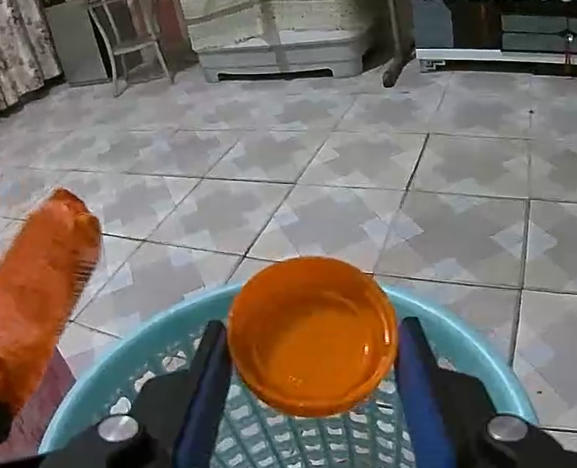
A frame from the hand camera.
Give me the depth of the round orange lid at (313, 347). Give it in metres.
around 0.133 m
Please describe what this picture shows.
A gripper holds a round orange object above a light blue perforated basket in a room with a patterned tile floor, with furniture in the background.
Is the surface at (512, 253) farther from the camera than the surface at (183, 87)? (Y/N)
N
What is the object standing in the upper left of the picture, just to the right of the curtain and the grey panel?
A chair or stool
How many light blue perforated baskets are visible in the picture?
One
